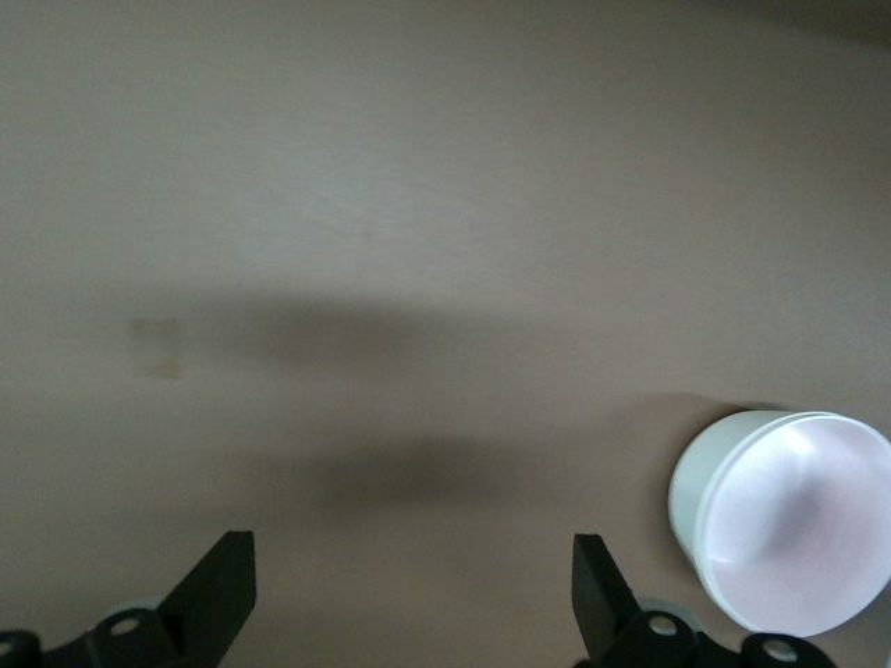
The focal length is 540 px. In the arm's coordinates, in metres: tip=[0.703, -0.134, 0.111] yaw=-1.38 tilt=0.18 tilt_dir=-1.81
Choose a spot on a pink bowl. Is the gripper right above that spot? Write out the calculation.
Pink bowl: pixel (801, 522)
Where the gripper would land: (392, 423)
Gap right in the picture ≈ 0.236 m
Gap up in the picture ≈ -0.073 m
Picture right, in the arm's axes = (cos(yaw), sin(yaw)) = (cos(-1.38), sin(-1.38)) = (0.190, -0.982)
Picture up, in the arm's axes = (-sin(yaw), cos(yaw)) = (0.982, 0.190)
Move = gap right · picture right + gap up · picture up = 0.236 · (0.190, -0.982) + (-0.073) · (0.982, 0.190) = (-0.027, -0.246) m
New position = tip + move = (0.703, -0.134) + (-0.027, -0.246) = (0.676, -0.380) m
Length of the move = √((-0.027)² + (-0.246)²) = 0.247 m
Lined up (within 0.02 m)? 0.247 ≥ 0.02, so no
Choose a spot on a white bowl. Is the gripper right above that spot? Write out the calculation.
White bowl: pixel (696, 487)
Where the gripper would land: (392, 423)
Gap right in the picture ≈ 0.152 m
Gap up in the picture ≈ -0.034 m
Picture right, in the arm's axes = (cos(yaw), sin(yaw)) = (cos(-1.38), sin(-1.38)) = (0.190, -0.982)
Picture up, in the arm's axes = (-sin(yaw), cos(yaw)) = (0.982, 0.190)
Move = gap right · picture right + gap up · picture up = 0.152 · (0.190, -0.982) + (-0.034) · (0.982, 0.190) = (-0.005, -0.156) m
New position = tip + move = (0.703, -0.134) + (-0.005, -0.156) = (0.698, -0.290) m
Length of the move = √((-0.005)² + (-0.156)²) = 0.156 m
Lined up (within 0.02 m)? 0.156 ≥ 0.02, so no
